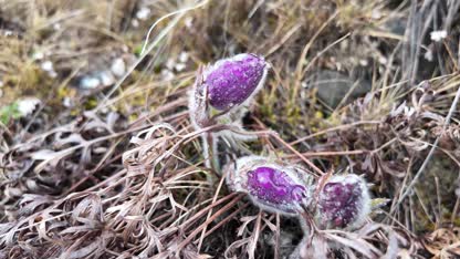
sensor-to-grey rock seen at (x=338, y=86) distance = 54.2cm
